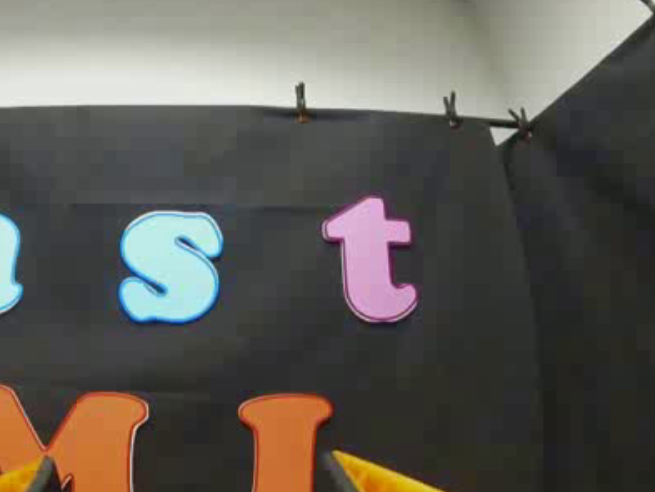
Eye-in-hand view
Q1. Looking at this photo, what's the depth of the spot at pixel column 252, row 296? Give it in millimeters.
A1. The camera is 868mm from the spot at pixel column 252, row 296.

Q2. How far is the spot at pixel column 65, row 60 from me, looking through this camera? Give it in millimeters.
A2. Its depth is about 1415mm.

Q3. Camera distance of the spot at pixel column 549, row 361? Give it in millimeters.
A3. 965mm.

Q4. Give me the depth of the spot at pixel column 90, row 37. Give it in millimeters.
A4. The spot at pixel column 90, row 37 sits about 1473mm away.

